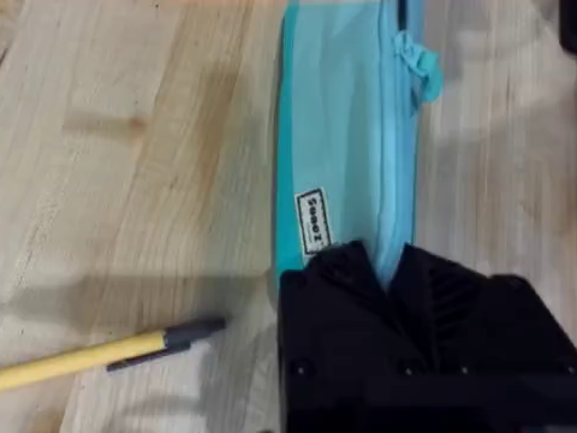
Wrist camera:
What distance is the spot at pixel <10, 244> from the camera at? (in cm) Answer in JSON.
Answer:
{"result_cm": 22.9}
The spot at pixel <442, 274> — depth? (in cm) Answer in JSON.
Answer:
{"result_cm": 16.6}
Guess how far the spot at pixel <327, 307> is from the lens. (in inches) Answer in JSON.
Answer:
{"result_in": 5.8}
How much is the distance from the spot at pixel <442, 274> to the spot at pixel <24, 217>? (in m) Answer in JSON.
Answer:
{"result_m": 0.214}
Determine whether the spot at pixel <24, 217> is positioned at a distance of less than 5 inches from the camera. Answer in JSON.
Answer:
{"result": false}
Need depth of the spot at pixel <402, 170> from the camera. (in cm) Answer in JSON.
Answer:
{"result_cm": 19.8}
